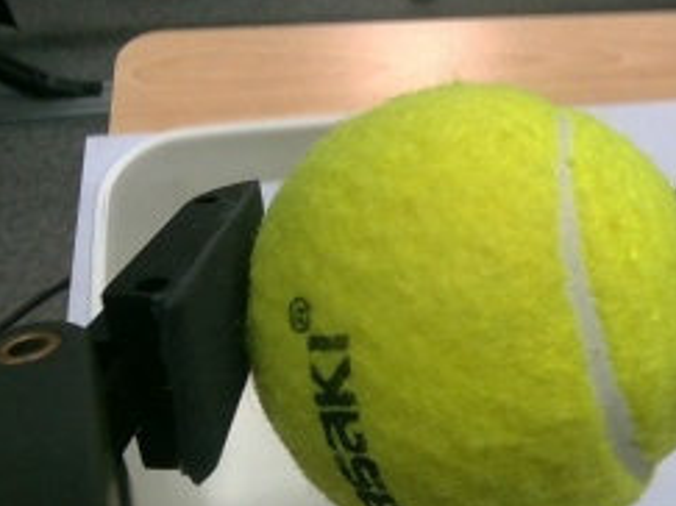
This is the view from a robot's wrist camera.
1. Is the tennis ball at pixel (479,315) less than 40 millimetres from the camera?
no
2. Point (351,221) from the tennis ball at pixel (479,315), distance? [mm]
Looks like 17 millimetres.
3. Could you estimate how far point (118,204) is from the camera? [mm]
I'd say 158 millimetres.
